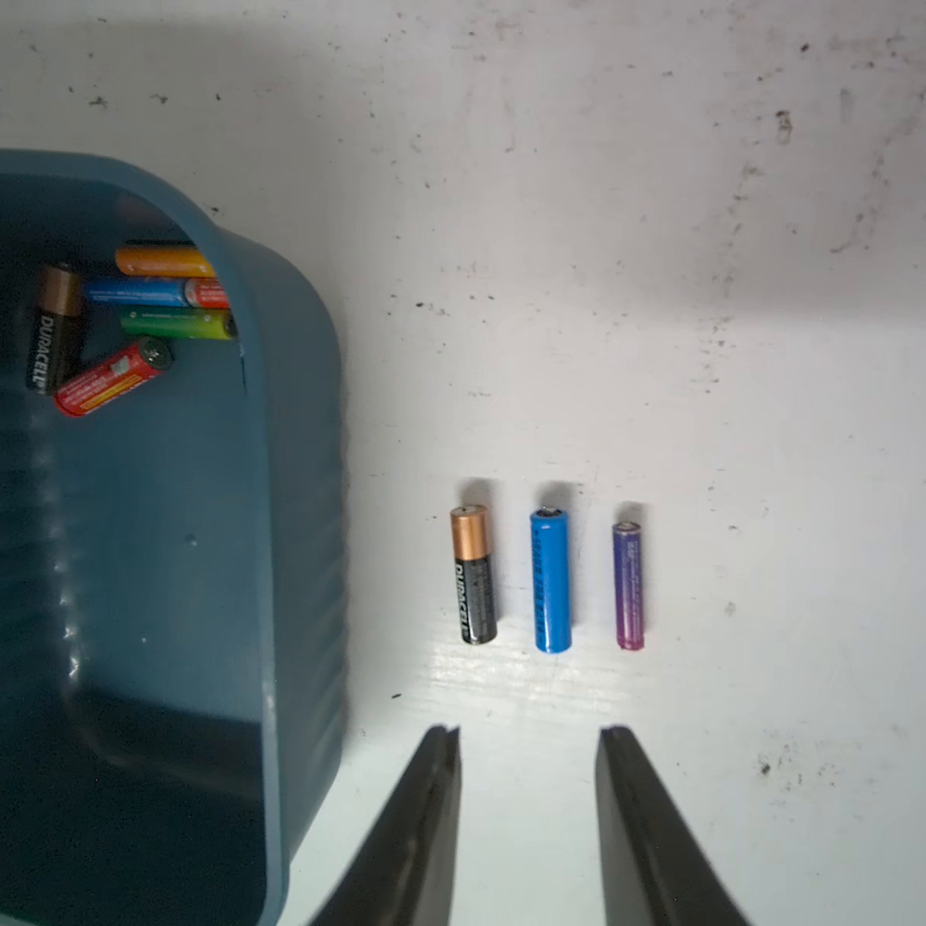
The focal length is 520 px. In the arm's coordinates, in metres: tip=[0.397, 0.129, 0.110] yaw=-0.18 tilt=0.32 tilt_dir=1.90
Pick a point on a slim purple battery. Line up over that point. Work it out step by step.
Slim purple battery: pixel (624, 532)
Spot straight below the gripper: (557, 564)
Error right in the picture ≈ 0.023 m
Error up in the picture ≈ 0.012 m
Picture right, in the arm's axes = (cos(yaw), sin(yaw)) = (cos(-0.18), sin(-0.18)) = (0.984, -0.179)
Picture up, in the arm's axes = (-sin(yaw), cos(yaw)) = (0.179, 0.984)
Move = error right × picture right + error up × picture up = 0.023 × (0.984, -0.179) + 0.012 × (0.179, 0.984) = (0.025, 0.008) m
Target = tip + move = (0.397, 0.129) + (0.025, 0.008) = (0.422, 0.137) m
Distance to move = √(0.025² + 0.008²) = 0.026 m
Lined up already (within 0.02 m)? 0.026 ≥ 0.02, so no
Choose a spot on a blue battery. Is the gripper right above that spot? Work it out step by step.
Blue battery: pixel (547, 522)
Spot straight below the gripper: (557, 564)
Error right in the picture ≈ -0.004 m
Error up in the picture ≈ 0.015 m
Picture right, in the arm's axes = (cos(yaw), sin(yaw)) = (cos(-0.18), sin(-0.18)) = (0.984, -0.179)
Picture up, in the arm's axes = (-sin(yaw), cos(yaw)) = (0.179, 0.984)
Move = error right × picture right + error up × picture up = -0.004 × (0.984, -0.179) + 0.015 × (0.179, 0.984) = (-0.001, 0.015) m
Target = tip + move = (0.397, 0.129) + (-0.001, 0.015) = (0.396, 0.144) m
Distance to move = √((-0.001)² + 0.015²) = 0.015 m
Lined up (within 0.02 m)? 0.015 < 0.02, so yes
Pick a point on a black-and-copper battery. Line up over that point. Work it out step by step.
Black-and-copper battery: pixel (470, 518)
Spot straight below the gripper: (557, 564)
Error right in the picture ≈ -0.031 m
Error up in the picture ≈ 0.015 m
Picture right, in the arm's axes = (cos(yaw), sin(yaw)) = (cos(-0.18), sin(-0.18)) = (0.984, -0.179)
Picture up, in the arm's axes = (-sin(yaw), cos(yaw)) = (0.179, 0.984)
Move = error right × picture right + error up × picture up = -0.031 × (0.984, -0.179) + 0.015 × (0.179, 0.984) = (-0.028, 0.020) m
Target = tip + move = (0.397, 0.129) + (-0.028, 0.020) = (0.369, 0.149) m
Distance to move = √((-0.028)² + 0.020²) = 0.034 m
Lined up already (within 0.02 m)? 0.034 ≥ 0.02, so no
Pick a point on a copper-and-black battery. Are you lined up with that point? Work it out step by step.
Copper-and-black battery: pixel (53, 355)
Spot straight below the gripper: (557, 564)
Error right in the picture ≈ -0.199 m
Error up in the picture ≈ 0.066 m
Picture right, in the arm's axes = (cos(yaw), sin(yaw)) = (cos(-0.18), sin(-0.18)) = (0.984, -0.179)
Picture up, in the arm's axes = (-sin(yaw), cos(yaw)) = (0.179, 0.984)
Move = error right × picture right + error up × picture up = -0.199 × (0.984, -0.179) + 0.066 × (0.179, 0.984) = (-0.184, 0.101) m
Target = tip + move = (0.397, 0.129) + (-0.184, 0.101) = (0.213, 0.230) m
Distance to move = √((-0.184)² + 0.101²) = 0.210 m
Lined up (within 0.02 m)? 0.210 ≥ 0.02, so no
